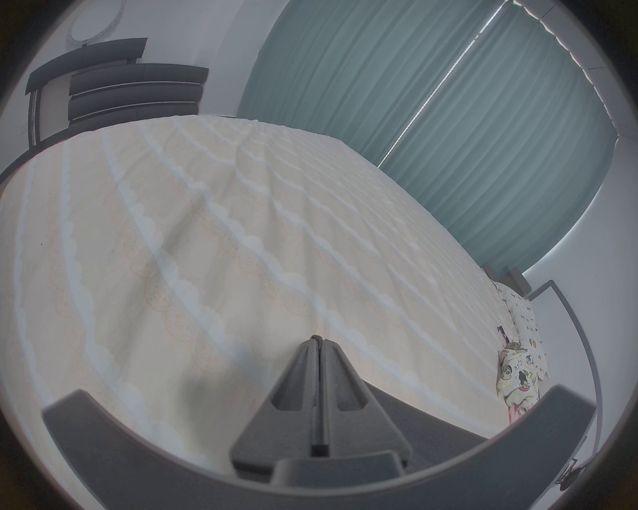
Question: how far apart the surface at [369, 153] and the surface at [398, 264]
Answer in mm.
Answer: 1308mm

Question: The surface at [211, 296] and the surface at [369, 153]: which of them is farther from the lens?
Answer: the surface at [369, 153]

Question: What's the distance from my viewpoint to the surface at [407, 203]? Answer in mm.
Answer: 718mm

